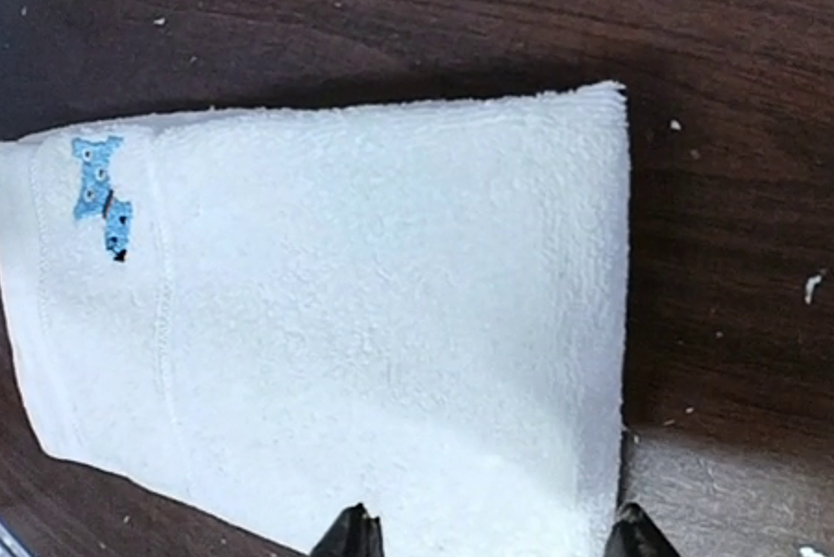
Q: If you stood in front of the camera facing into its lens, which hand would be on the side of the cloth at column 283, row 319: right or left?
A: right
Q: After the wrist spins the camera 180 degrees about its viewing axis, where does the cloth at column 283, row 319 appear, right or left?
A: right
